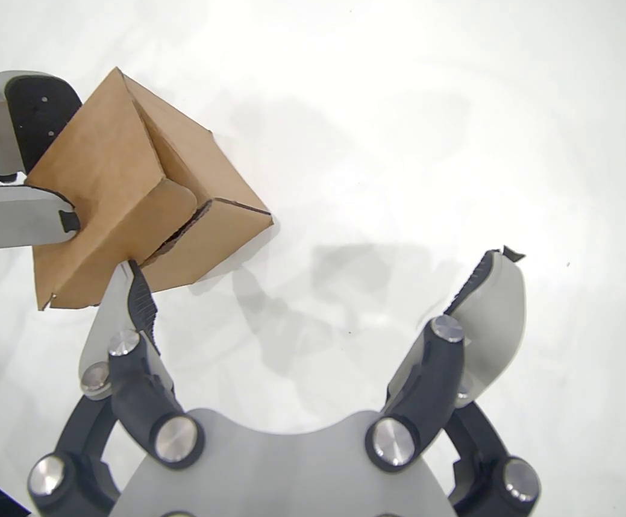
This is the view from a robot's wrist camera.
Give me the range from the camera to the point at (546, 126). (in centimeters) ~16.3 cm
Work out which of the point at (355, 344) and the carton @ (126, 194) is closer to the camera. the carton @ (126, 194)
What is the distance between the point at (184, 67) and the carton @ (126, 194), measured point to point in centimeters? ~15.0 cm
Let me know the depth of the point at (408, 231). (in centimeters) ~18.0 cm
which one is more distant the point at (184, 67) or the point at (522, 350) the point at (184, 67)
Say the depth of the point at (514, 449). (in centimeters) ~17.6 cm
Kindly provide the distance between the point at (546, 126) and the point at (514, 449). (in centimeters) ~19.2 cm
